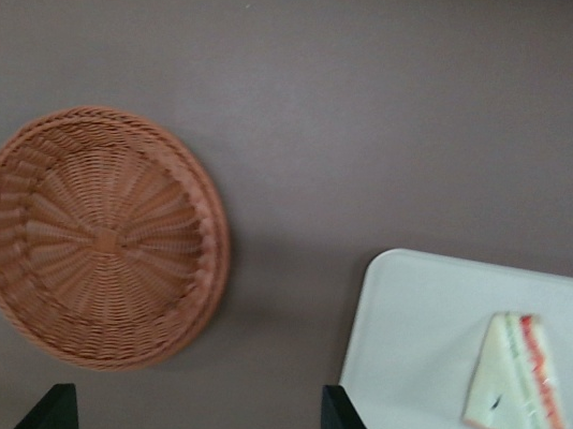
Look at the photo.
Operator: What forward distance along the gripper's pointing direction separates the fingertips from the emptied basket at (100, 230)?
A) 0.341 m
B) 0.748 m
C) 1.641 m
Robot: A
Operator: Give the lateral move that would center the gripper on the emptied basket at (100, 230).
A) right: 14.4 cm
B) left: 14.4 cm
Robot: B
